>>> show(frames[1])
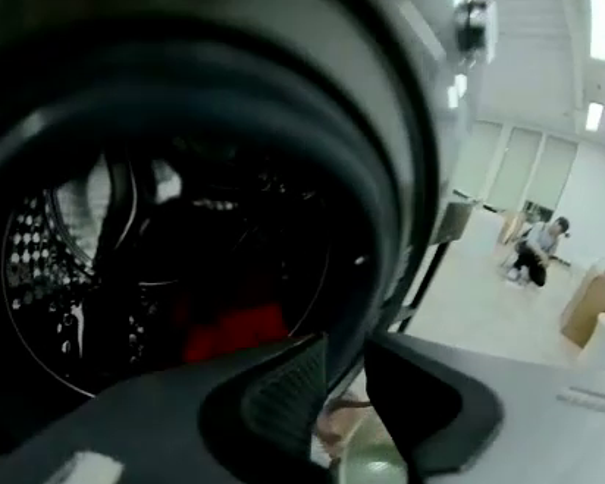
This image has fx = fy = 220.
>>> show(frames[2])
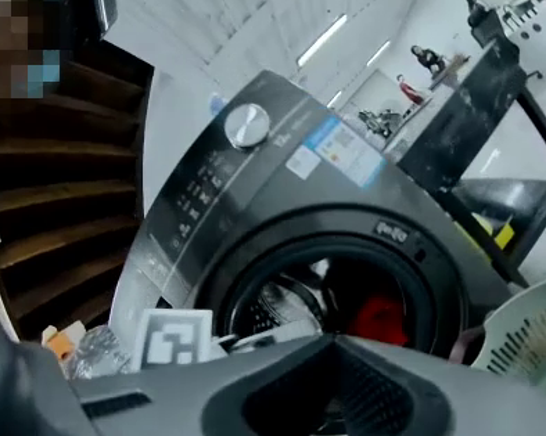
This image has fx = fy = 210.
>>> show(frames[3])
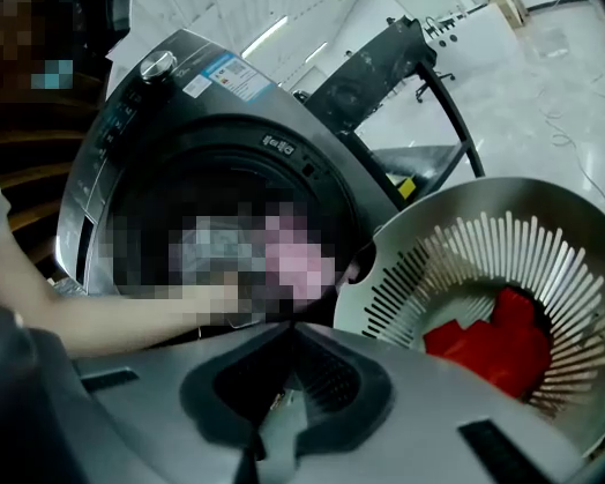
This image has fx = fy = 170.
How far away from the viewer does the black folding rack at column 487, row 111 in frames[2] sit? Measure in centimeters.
31
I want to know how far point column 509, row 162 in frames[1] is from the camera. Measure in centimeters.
342
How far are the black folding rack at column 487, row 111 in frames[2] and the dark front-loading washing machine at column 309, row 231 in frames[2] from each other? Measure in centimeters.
54
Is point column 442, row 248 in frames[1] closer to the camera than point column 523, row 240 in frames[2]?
nope
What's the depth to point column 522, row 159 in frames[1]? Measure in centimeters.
315
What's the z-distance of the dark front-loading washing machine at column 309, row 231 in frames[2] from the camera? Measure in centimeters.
30
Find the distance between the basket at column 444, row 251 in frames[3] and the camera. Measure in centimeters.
28
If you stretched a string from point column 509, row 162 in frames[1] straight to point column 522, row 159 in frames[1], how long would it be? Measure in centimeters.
31
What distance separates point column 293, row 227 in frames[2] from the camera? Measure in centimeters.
30
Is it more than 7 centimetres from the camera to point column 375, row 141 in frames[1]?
yep
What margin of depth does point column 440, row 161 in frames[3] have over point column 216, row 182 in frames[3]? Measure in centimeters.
31
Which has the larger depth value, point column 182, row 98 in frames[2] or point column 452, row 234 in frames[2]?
point column 182, row 98 in frames[2]
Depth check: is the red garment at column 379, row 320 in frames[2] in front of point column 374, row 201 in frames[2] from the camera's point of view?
nope
